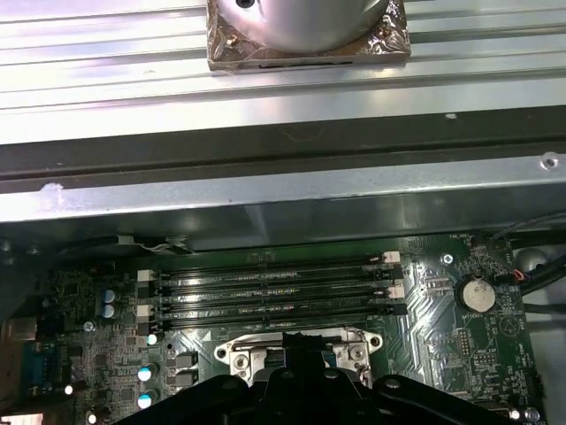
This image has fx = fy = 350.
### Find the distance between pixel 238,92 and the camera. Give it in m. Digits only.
0.264

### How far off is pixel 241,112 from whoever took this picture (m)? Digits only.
0.260

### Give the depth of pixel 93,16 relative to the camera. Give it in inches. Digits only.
11.1

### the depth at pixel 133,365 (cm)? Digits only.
21.5

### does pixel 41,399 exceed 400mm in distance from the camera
nope

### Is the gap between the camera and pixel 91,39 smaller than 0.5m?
yep

